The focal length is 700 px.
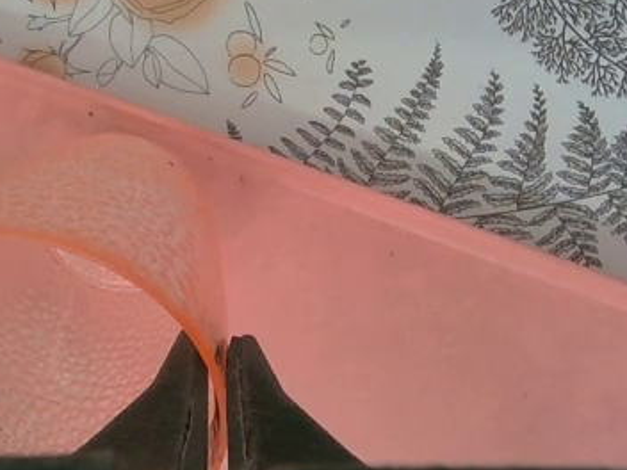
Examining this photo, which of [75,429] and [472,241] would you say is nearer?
[75,429]

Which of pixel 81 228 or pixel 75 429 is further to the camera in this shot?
pixel 75 429

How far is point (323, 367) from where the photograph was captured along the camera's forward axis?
0.230m

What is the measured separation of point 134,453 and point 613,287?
0.168 metres

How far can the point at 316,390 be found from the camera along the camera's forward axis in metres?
0.232

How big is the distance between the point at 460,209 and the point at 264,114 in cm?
6.7

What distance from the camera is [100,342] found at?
188 mm

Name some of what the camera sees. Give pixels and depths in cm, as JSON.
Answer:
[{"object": "pink tumbler", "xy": [16, 349], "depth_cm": 16.9}, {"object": "tray", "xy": [513, 333], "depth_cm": 21.9}]

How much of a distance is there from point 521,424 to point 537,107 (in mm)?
96

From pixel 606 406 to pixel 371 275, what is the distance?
0.079m

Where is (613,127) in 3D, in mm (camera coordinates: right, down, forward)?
(84, -30, 209)

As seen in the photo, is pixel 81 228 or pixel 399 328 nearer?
pixel 81 228

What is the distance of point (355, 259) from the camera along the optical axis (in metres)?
0.223

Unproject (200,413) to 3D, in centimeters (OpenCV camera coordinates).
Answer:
(-1.6, 2.5, 9.6)

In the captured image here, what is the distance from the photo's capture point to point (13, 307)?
0.174 m

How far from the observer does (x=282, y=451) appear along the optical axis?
3.24 inches

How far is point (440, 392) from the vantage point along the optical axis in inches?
8.86

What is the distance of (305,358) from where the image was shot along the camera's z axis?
0.231 m
